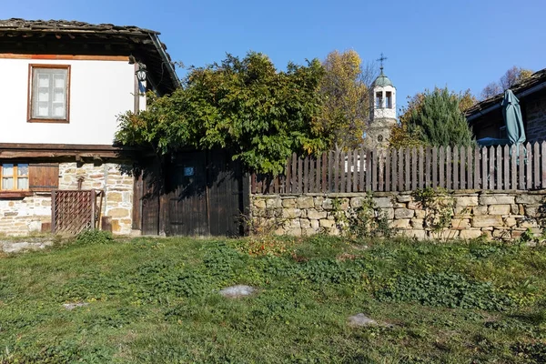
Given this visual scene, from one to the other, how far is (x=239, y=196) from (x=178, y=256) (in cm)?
246

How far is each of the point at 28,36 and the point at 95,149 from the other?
3.35 meters

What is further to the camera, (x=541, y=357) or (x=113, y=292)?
(x=113, y=292)

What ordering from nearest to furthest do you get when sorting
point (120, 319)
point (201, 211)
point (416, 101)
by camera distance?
1. point (120, 319)
2. point (201, 211)
3. point (416, 101)

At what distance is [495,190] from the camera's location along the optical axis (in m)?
7.60

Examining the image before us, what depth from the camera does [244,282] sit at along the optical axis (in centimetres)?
613

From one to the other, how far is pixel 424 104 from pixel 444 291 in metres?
10.9

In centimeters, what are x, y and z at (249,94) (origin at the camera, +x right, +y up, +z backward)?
(-49, 186, -845)

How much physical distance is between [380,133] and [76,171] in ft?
64.9

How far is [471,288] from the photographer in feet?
18.0

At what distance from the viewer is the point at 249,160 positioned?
28.4 feet

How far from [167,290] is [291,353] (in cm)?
275

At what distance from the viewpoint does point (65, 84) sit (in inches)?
423

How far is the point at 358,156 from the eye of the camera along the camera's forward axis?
8531 mm

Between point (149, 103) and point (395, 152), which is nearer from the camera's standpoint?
point (395, 152)

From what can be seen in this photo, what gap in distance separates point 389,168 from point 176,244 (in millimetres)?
4775

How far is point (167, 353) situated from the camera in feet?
11.9

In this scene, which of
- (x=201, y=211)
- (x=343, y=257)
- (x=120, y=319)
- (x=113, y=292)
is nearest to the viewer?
(x=120, y=319)

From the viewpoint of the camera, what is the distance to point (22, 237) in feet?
32.2

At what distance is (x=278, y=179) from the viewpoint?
898 cm

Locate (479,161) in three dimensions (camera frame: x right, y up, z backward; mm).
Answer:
(3994, 397, -7727)

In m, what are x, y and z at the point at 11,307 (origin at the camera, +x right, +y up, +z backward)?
(-3.46, -1.66, -5.28)

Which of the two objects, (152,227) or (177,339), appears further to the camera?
(152,227)
